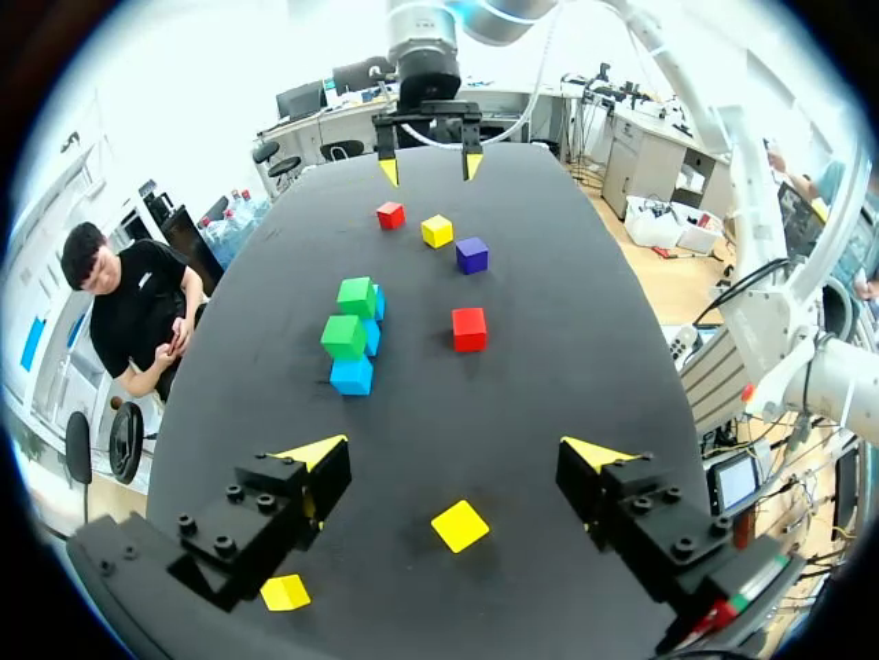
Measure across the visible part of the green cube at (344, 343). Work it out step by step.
True size: about 3.9 cm
Edge pixels: (344, 315), (344, 359)
Apparent size = 359 - 315 = 44 px
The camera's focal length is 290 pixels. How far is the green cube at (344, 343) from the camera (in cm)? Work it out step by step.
Distance = focal length * true size / apparent size = 290 * 3.9 / 44 = 25.7 cm
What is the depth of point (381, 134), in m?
0.282
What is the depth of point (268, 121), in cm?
196.4
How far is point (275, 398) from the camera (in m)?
0.269
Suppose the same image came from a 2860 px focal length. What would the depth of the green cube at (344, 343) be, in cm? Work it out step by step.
Distance = focal length * true size / apparent size = 2860 * 3.9 / 44 = 253.5 cm
